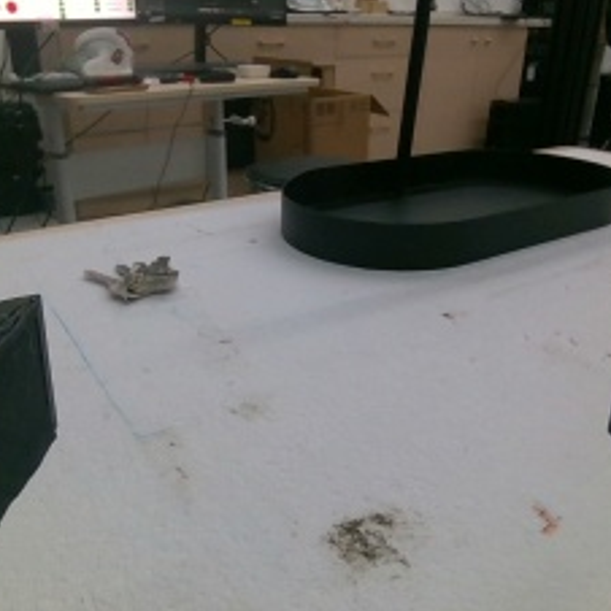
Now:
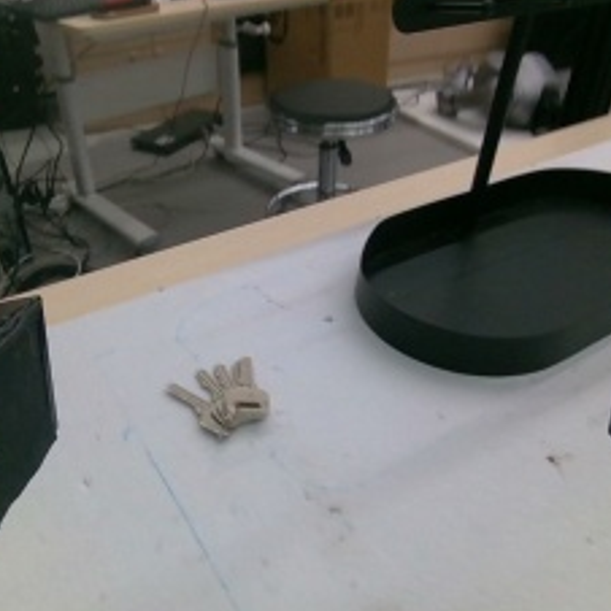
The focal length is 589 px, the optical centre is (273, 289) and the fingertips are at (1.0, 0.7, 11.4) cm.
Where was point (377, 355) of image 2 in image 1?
[293, 259]
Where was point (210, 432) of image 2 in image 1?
[117, 296]
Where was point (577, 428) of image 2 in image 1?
[476, 298]
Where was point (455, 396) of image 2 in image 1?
[362, 281]
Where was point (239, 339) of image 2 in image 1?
[163, 250]
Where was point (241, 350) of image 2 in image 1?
[163, 255]
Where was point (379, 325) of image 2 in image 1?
[297, 237]
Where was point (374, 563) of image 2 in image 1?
[255, 371]
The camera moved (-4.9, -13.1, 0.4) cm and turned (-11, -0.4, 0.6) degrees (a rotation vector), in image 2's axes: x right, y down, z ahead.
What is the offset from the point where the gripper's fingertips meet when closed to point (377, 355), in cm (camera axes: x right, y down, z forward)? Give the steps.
Same point in image 1: (293, 259)
Lens distortion: small
With the camera's turn undone = (293, 259) rotated by (11, 0.4, -0.6) degrees = (297, 143)
Parallax in y = 143 - 355 = -212 px
Pixels from centre = 143 - 289 = -146 px
Depth = (focal length · move down - pixels from centre · move ahead) / parallax = (589 · (-13.1) - (-146) · 0.4) / (-212) = (-7715.9 - (-58.4)) / (-212) = -7657.5 / (-212) = 36.1 cm
Right of the camera = (x - centre x) · depth / focal length = (377 - 273) · 36.1 / 589 = 6.4 cm
Down from the camera = (y - centre y) · depth / focal length = (355 - 289) · 36.1 / 589 = 4.0 cm
Offset = (right, down, depth) - fingertips = (6.4, 4.0, 36.1) - (1.0, 0.7, 11.4) = (5.4, 3.3, 24.7) cm
Between the fingers? no
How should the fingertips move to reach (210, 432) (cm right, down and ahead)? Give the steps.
Same point in image 1: (117, 296)
Lens distortion: small
With the camera's turn undone = (117, 296) rotated by (11, 0.4, -0.6) degrees = (118, 184)
Parallax in y = 184 - 432 = -248 px
Pixels from centre = 184 - 289 = -105 px
Depth = (focal length · move down - pixels from centre · move ahead) / parallax = (589 · (-13.1) - (-105) · 0.4) / (-248) = (-7715.9 - (-42)) / (-248) = -7673.9 / (-248) = 30.9 cm
Right of the camera = (x - centre x) · depth / focal length = (210 - 273) · 30.9 / 589 = -3.3 cm
Down from the camera = (y - centre y) · depth / focal length = (432 - 289) · 30.9 / 589 = 7.5 cm
Offset = (right, down, depth) - fingertips = (-3.3, 7.5, 30.9) - (1.0, 0.7, 11.4) = (-4.3, 6.8, 19.5) cm
Between the fingers? no
